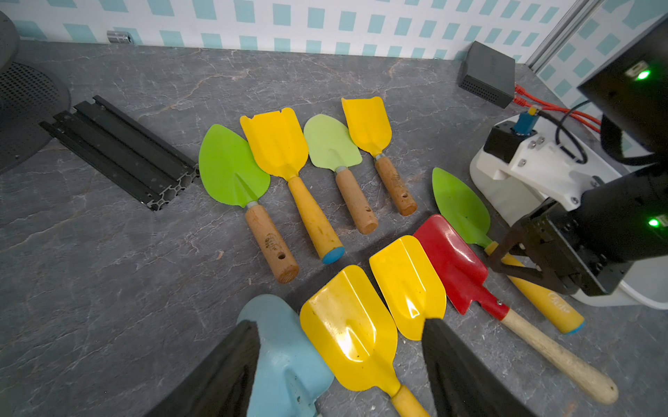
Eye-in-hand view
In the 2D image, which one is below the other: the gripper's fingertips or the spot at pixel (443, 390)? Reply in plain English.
In the 2D image, the spot at pixel (443, 390) is below the gripper's fingertips.
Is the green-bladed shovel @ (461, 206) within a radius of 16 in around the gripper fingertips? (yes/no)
Yes
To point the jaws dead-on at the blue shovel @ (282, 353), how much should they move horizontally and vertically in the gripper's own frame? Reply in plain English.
It's 1.8 in left and 4.2 in down in the gripper's frame.
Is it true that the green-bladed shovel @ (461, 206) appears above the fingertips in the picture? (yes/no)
Yes.
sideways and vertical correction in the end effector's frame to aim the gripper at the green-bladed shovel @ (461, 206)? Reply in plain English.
Move 6.6 in right and 2.4 in down.
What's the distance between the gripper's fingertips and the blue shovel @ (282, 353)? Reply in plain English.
5.1 in from the fingertips.
